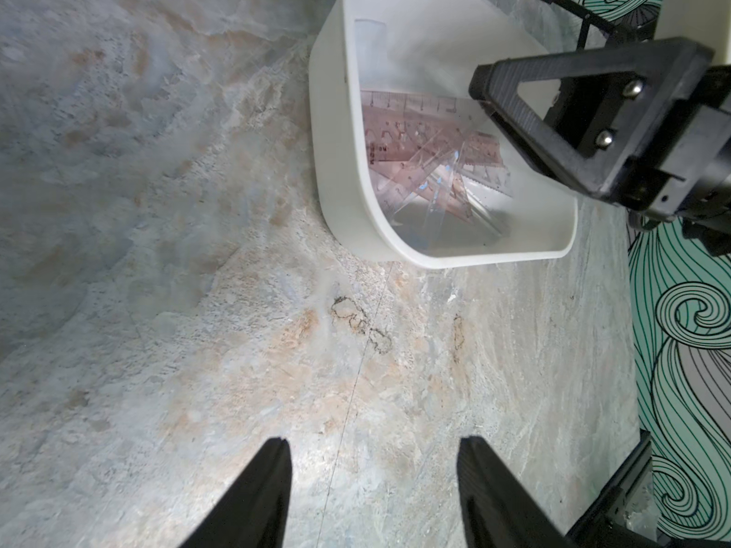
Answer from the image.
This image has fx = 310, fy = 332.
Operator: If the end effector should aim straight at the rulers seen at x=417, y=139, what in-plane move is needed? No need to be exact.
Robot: 33 millimetres right, 69 millimetres up
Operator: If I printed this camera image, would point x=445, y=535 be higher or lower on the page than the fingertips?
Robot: lower
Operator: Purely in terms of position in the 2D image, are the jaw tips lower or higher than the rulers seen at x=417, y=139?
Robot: lower
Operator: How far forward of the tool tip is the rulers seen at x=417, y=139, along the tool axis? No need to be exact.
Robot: roughly 197 millimetres
